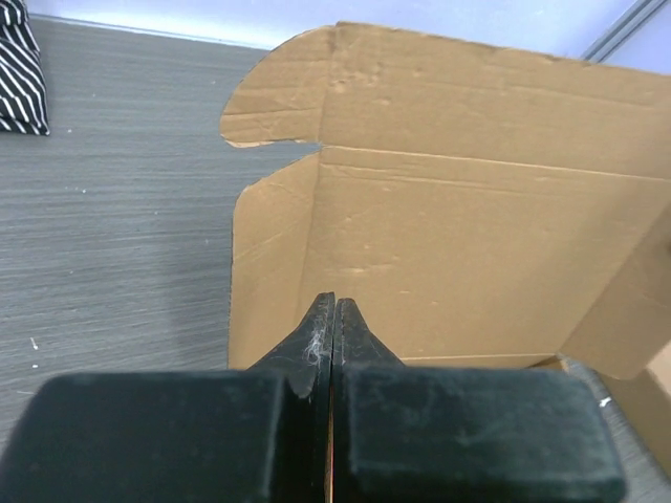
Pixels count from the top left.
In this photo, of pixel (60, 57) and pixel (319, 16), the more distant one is pixel (319, 16).
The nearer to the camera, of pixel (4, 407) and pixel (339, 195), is pixel (339, 195).
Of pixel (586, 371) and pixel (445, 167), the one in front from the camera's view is pixel (445, 167).
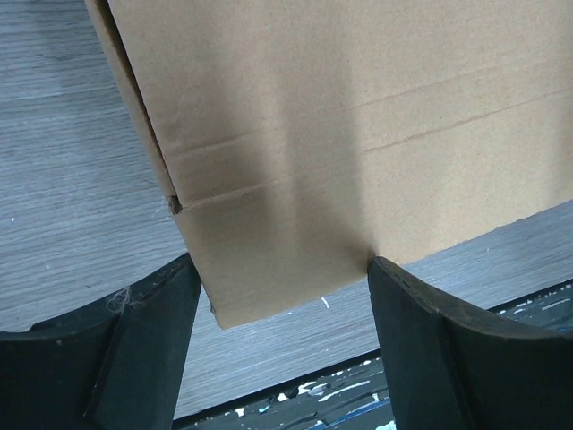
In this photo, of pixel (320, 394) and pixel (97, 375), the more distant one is pixel (320, 394).
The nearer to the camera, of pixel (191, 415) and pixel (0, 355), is pixel (0, 355).
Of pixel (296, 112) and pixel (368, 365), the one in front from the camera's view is pixel (296, 112).
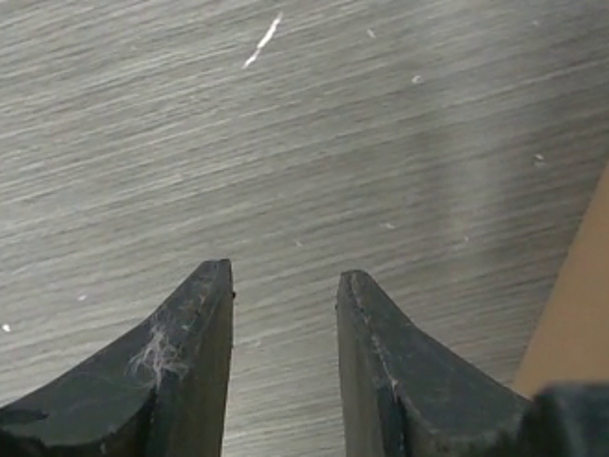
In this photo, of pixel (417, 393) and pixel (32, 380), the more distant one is pixel (32, 380).
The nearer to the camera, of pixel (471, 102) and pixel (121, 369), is pixel (121, 369).
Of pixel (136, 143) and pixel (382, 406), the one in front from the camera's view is pixel (382, 406).
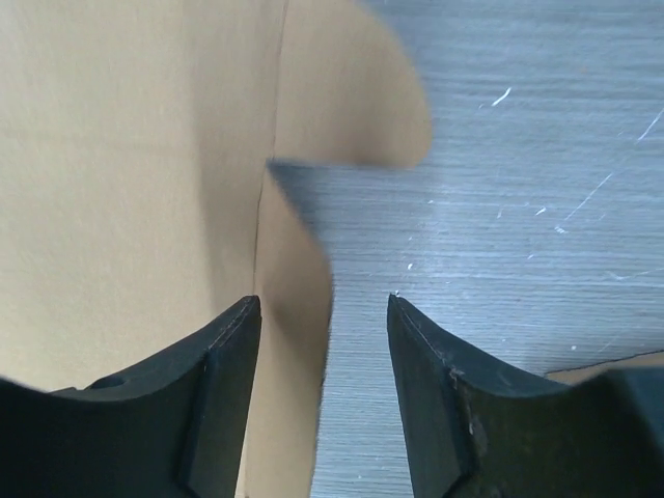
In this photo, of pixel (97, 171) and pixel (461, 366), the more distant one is pixel (97, 171).
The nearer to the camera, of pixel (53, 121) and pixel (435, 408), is pixel (435, 408).
